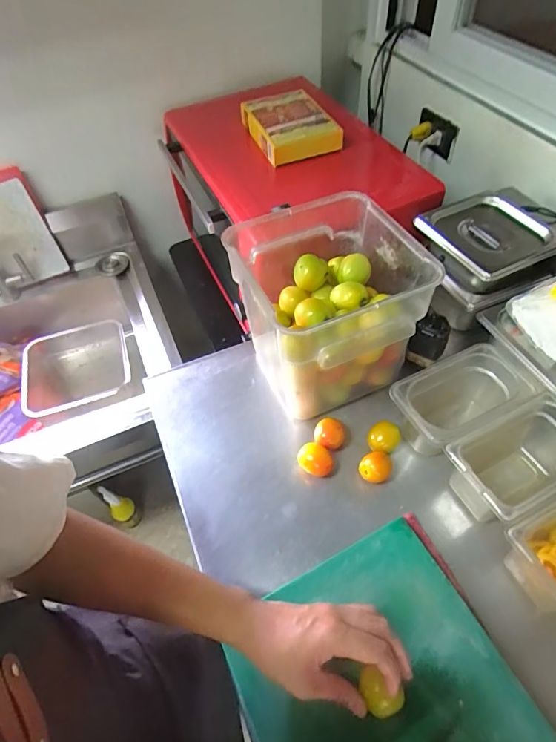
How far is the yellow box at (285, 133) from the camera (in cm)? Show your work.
Opposite edges: (252, 139), (333, 119)
Real size ~ 16.3 cm
Size in the image = sqrt((333 - 252)**2 + (139 - 119)**2) = 83 px
Focal length ~ 420 px
Depth = focal length * real size / size in the image = 420 * 16.3 / 83 = 82.5 cm
